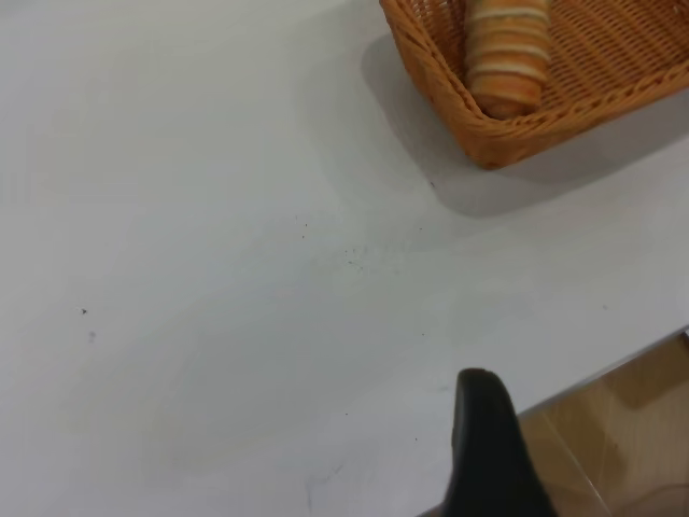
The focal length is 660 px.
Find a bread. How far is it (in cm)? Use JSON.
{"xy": [503, 54], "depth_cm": 48.8}
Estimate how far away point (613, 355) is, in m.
0.439
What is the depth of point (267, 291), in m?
0.471
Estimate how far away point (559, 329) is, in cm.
44.9
